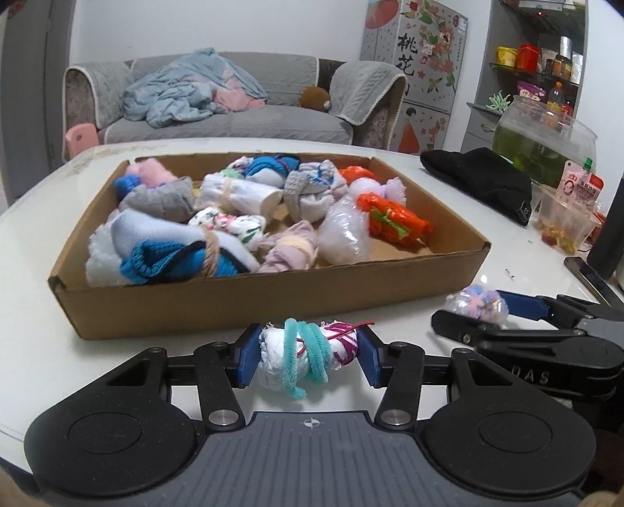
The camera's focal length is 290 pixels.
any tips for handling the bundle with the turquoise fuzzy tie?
Grip it gently around the middle so the ties don't slip off and the soft bundle doesn't get crushed.
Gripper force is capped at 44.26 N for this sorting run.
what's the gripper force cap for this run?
44.26 N
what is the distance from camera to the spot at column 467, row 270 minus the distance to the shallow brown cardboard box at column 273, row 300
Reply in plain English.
It's 5.3cm deeper.
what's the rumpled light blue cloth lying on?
the grey sofa
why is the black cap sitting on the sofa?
It isn't on the sofa, the black cap is on the white table beside the cardboard box.
